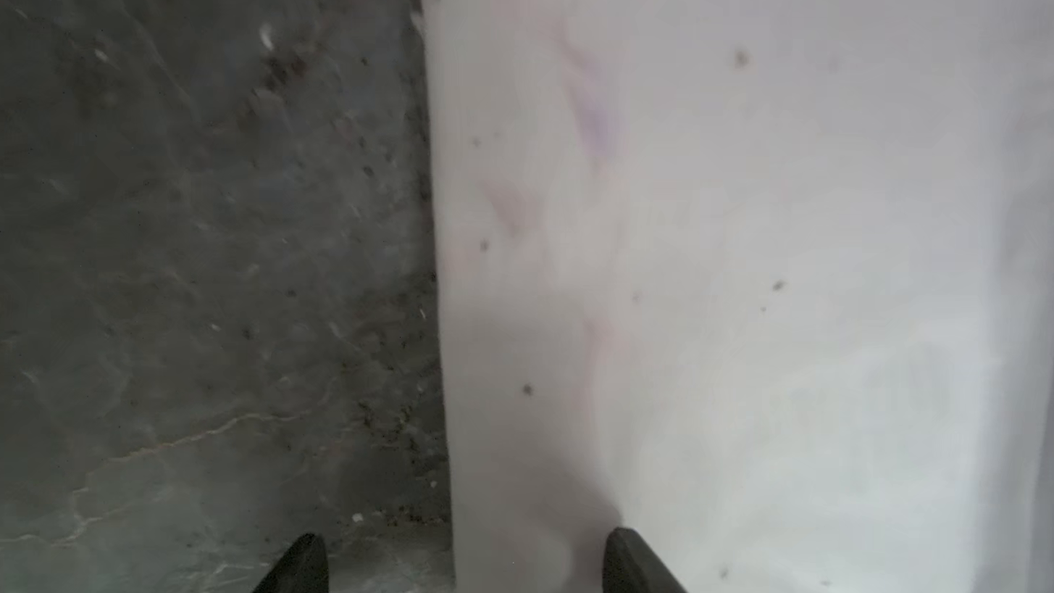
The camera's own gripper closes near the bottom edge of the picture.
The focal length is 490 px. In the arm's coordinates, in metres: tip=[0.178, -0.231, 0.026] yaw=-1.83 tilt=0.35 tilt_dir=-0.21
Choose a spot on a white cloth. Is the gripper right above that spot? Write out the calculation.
White cloth: pixel (803, 338)
Spot straight below the gripper: (462, 527)
Offset right in the image: about 0.066 m
Offset up in the image: about 0.042 m
Image right, in the arm's axes = (cos(yaw), sin(yaw)) = (cos(-1.83), sin(-1.83)) = (-0.256, -0.967)
Image up, in the arm's axes = (-sin(yaw), cos(yaw)) = (0.967, -0.256)
Move = offset right * image right + offset up * image up = 0.066 * (-0.256, -0.967) + 0.042 * (0.967, -0.256) = (0.024, -0.075) m
Target = tip + move = (0.178, -0.231) + (0.024, -0.075) = (0.202, -0.306) m
Length of the move = sqrt(0.024^2 + (-0.075)^2) = 0.079 m
Lined up (within 0.02 m)? 0.079 >= 0.02, so no
